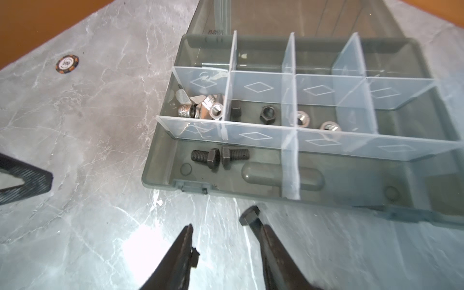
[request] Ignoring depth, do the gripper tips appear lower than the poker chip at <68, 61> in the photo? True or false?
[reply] True.
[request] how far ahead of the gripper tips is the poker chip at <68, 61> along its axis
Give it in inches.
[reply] 10 inches ahead.
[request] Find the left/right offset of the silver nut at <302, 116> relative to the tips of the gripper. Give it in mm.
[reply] Should be 101 millimetres right.
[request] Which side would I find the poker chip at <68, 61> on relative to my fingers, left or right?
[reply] Left, I think.
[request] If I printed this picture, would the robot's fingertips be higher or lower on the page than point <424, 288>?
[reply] The robot's fingertips are higher in the picture.
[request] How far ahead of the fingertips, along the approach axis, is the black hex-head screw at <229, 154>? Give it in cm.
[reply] About 10 centimetres along the axis.
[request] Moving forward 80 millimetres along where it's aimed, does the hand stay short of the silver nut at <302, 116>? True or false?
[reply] true
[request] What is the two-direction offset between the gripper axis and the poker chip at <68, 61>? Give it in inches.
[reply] Move 11 inches left and 3 inches up.
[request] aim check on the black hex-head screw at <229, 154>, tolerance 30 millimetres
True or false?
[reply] true
